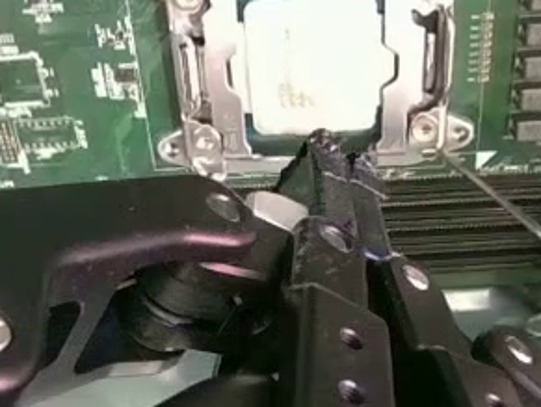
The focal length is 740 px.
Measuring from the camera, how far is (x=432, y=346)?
4.12 inches

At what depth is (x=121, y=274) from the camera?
9.5 centimetres

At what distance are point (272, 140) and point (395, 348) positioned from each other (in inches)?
5.35

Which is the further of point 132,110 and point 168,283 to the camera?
point 132,110

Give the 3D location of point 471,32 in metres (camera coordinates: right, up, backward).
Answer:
(0.060, 0.051, -0.223)

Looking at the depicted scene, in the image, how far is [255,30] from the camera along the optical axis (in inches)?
8.51

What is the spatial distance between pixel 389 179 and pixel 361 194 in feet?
0.34

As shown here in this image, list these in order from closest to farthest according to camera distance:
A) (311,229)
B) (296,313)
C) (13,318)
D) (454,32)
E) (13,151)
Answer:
(13,318) < (296,313) < (311,229) < (454,32) < (13,151)

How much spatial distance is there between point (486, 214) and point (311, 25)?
0.301 feet

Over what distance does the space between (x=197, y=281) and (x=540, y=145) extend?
16.9 centimetres

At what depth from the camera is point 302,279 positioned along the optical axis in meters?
0.10

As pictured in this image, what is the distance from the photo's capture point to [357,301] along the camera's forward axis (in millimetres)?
107

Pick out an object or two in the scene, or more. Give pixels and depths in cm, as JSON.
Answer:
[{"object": "motherboard", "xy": [41, 86], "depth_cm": 23.5}]

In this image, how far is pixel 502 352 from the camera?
11.3cm

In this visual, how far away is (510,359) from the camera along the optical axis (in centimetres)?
11.2

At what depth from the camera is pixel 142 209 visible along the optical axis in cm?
10.0

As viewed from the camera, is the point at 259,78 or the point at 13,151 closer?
the point at 259,78

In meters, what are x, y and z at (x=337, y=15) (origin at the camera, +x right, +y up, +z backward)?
(0.019, 0.054, -0.213)
